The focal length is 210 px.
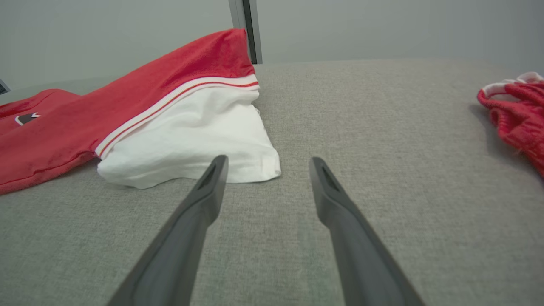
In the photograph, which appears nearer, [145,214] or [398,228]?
[398,228]

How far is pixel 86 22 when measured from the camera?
594 millimetres

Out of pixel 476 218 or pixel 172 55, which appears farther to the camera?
pixel 172 55

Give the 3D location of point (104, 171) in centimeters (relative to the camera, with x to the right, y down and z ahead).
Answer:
(-12.0, 1.5, 14.9)

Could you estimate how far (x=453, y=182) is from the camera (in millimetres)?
147

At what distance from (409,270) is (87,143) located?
0.254 meters

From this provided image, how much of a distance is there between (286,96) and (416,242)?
0.188 meters

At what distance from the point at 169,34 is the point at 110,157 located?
1.961ft

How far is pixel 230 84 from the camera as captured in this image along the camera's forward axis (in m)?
0.200

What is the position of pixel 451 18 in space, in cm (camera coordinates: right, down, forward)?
(47.1, -34.4, 52.0)

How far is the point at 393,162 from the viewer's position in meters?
0.164

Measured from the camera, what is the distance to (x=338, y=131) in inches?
7.66

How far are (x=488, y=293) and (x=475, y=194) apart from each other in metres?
0.065

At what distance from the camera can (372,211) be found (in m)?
0.137

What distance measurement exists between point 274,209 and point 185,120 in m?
0.101

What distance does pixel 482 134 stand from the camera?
180 millimetres

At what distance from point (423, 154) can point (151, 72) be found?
9.70 inches

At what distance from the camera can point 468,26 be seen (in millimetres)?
527

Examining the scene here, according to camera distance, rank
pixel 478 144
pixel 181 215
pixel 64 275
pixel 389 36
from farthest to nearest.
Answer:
pixel 389 36
pixel 478 144
pixel 64 275
pixel 181 215

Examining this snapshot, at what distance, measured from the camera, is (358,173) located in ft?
0.521

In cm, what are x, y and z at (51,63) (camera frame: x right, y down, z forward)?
(-76.4, -30.6, 69.0)

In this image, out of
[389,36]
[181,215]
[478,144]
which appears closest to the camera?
[181,215]

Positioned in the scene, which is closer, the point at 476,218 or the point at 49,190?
the point at 476,218
